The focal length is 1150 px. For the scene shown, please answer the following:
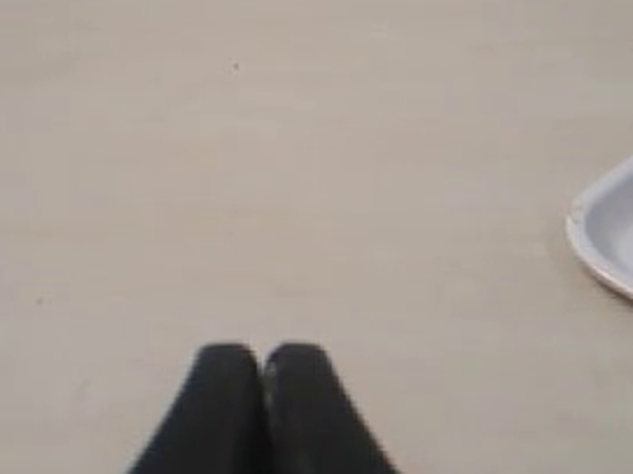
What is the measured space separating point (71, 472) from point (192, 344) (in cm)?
5.6

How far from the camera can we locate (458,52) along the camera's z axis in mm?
486

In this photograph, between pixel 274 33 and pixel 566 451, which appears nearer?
pixel 566 451

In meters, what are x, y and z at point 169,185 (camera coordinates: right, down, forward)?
(-0.053, -0.018, 0.412)

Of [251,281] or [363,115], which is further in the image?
[363,115]

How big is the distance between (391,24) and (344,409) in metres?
0.416

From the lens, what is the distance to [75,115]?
44.2 centimetres

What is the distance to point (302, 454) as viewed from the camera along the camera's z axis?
95 millimetres

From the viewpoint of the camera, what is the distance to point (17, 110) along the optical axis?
1.456 ft

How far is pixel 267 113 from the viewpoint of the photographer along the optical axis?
44.7 centimetres

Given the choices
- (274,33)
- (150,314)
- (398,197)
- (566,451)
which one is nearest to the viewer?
(566,451)

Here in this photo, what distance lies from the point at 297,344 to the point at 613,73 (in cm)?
20.4

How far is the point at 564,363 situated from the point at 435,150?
4.28 inches

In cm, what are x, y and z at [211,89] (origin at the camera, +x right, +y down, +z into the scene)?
(-4.2, -5.9, 45.9)

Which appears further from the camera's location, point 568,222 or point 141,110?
point 141,110

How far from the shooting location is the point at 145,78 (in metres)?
0.463

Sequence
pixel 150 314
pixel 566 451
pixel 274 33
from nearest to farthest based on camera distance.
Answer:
pixel 566 451 < pixel 150 314 < pixel 274 33

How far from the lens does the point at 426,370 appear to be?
0.349 metres

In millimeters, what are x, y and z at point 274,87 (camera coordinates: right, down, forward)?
(-17, -60, 462)

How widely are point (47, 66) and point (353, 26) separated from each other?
134mm

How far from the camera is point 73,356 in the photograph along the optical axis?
1.145 feet

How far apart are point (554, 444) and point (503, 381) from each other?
0.025 meters

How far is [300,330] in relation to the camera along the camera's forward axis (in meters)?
0.359
